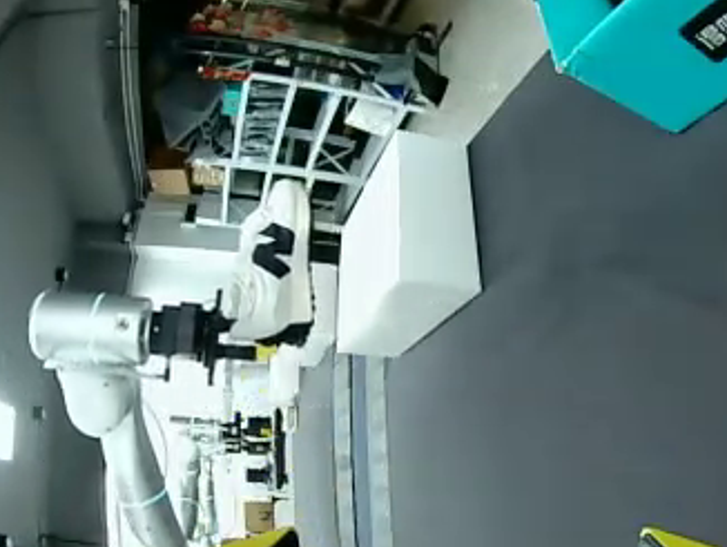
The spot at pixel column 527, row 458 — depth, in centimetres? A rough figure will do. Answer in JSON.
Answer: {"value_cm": 54}
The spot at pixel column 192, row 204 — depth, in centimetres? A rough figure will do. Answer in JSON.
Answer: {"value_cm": 518}
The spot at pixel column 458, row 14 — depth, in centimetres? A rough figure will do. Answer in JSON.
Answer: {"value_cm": 326}
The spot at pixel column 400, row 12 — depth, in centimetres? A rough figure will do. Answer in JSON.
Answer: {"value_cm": 493}
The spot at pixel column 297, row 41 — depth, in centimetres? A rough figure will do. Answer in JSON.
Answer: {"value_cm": 318}
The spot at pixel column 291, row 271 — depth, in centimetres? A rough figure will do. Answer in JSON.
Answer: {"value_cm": 69}
